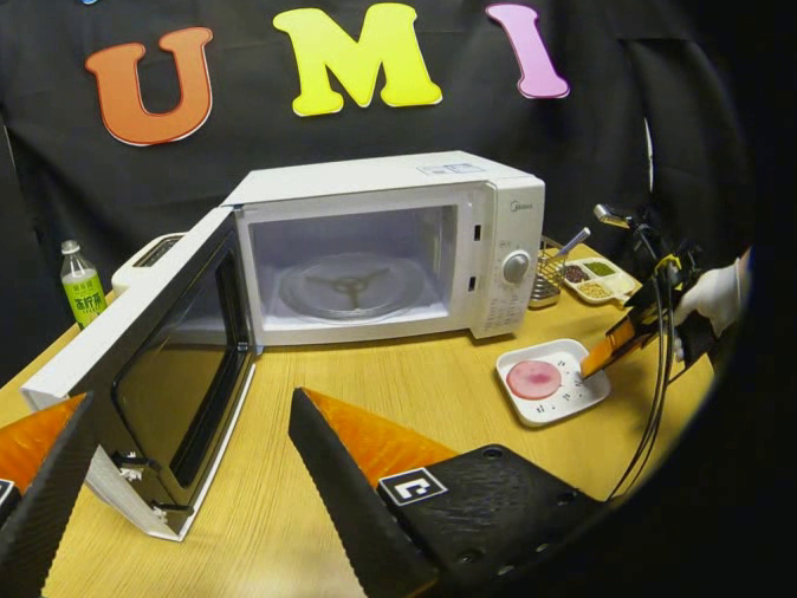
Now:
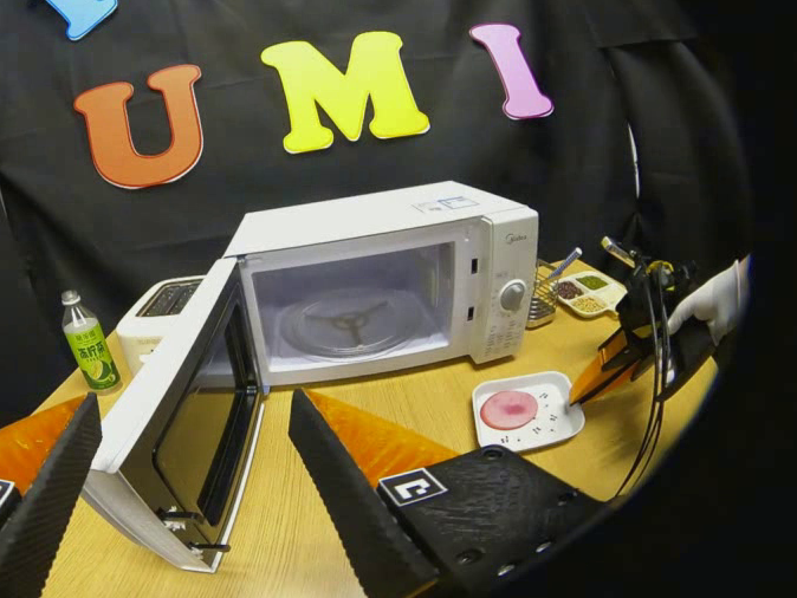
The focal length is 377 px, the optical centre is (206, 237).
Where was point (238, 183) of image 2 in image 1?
[246, 145]
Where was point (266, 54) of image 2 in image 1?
[278, 20]
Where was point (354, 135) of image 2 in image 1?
[364, 101]
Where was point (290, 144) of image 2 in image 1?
[299, 107]
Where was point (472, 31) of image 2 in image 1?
[488, 9]
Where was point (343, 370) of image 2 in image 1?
[340, 334]
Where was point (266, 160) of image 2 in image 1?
[275, 123]
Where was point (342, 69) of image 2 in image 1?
[354, 36]
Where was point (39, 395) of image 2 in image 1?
[39, 353]
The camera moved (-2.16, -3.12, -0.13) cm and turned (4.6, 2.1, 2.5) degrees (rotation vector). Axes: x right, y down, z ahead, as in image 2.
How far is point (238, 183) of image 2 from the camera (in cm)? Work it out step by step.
Same point in image 1: (246, 145)
Lens distortion: too large to triangulate
Depth by eye ≈ 81.8 cm
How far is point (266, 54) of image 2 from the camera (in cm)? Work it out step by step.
Same point in image 1: (278, 20)
Lens distortion: too large to triangulate
Depth by eye ≈ 75.0 cm
